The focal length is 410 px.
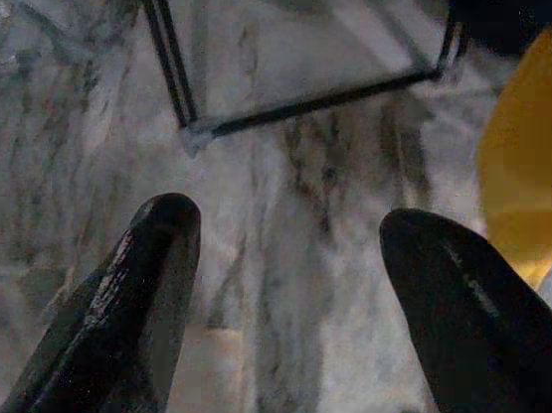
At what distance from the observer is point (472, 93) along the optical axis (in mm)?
836

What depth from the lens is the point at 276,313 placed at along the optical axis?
0.65m

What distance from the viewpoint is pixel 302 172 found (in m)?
0.75

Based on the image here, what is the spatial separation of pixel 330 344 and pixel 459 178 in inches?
15.32

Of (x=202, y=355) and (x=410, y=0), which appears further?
(x=410, y=0)

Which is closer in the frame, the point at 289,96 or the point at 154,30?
the point at 154,30

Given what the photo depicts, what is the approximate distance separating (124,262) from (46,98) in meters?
0.86

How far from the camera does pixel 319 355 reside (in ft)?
2.07

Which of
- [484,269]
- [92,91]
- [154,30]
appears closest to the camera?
[484,269]

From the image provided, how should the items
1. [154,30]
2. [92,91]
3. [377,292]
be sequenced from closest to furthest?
[154,30] < [377,292] < [92,91]

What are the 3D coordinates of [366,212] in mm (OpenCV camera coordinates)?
(160, 11, 725)

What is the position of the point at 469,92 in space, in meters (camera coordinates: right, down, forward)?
(0.400, -0.235, 0.836)

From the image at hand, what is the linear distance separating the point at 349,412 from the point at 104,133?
638 millimetres

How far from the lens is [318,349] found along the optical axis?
2.083ft

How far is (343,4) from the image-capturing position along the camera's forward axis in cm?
91.1

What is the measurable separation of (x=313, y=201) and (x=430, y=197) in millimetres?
213

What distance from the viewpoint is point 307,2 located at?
2.976ft

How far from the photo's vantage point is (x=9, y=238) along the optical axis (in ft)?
2.18

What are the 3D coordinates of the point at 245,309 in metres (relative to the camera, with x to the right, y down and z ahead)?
(-0.049, 0.165, 0.653)

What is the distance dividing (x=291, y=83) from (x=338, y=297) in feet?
1.42

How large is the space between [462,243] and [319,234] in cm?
63.4

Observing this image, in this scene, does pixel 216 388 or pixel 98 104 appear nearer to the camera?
pixel 216 388

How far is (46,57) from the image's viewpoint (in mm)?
819
